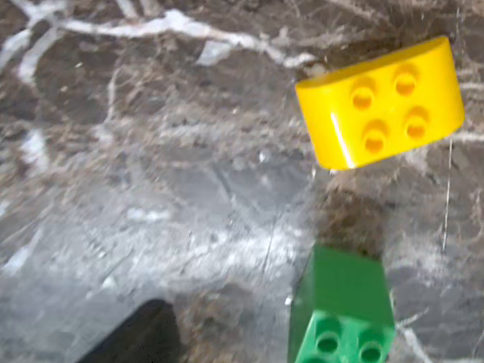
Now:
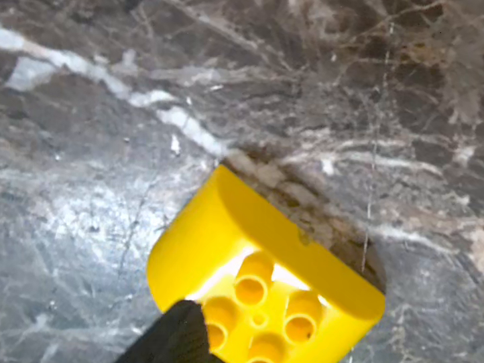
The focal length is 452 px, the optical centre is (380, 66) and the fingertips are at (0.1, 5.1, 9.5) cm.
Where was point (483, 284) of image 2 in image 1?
out of view
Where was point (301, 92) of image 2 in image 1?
[401, 43]
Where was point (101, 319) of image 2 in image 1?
[266, 230]
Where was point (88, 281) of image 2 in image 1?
[258, 202]
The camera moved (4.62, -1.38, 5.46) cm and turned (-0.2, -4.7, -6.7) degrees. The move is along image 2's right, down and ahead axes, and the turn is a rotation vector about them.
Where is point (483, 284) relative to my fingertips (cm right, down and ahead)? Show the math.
Match in image 1: out of view, so can't triangulate
Estimated depth ≈ 14.0 cm
Right of the camera ≈ 3.2 cm
Down from the camera ≈ 6.3 cm
From the fingertips = (right, down, depth) - fingertips = (3.2, 6.3, 14.0) - (0.1, 5.1, 9.5) = (3.1, 1.2, 4.5) cm
Between the fingers? no
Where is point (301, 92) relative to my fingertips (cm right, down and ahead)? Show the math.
Match in image 1: (401, 43)
Lens distortion: small
Without the rotation = (401, 43) rotated by (0.2, 4.7, 6.7) degrees = (441, 46)
Shift in x = 441 - 301 = 140 px
Pixels from centre = 441 - 380 = 61 px
Depth = (focal length * move right - pixels from centre * move ahead) / shift = (452 * 4.62 - 61 * 5.46) / 140 = (2088.24 - 333.06) / 140 = 1755.18 / 140 = 12.5 cm
Right of the camera = (x - centre x) * depth / focal length = (301 - 380) * 12.5 / 452 = -2.2 cm
Down from the camera = (y - centre y) * depth / focal length = (92 - 66) * 12.5 / 452 = 0.7 cm
From the fingertips = (right, down, depth) - fingertips = (-2.2, 0.7, 12.5) - (0.1, 5.1, 9.5) = (-2.3, -4.4, 3.0) cm
Between the fingers? no
